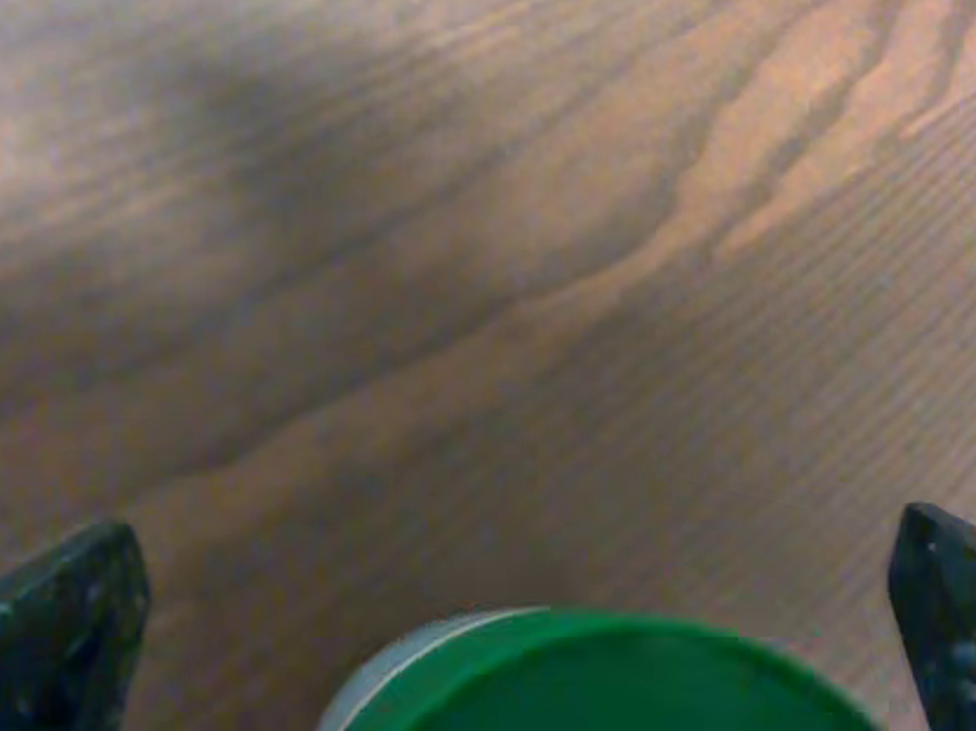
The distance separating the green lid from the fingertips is 2.2 cm.
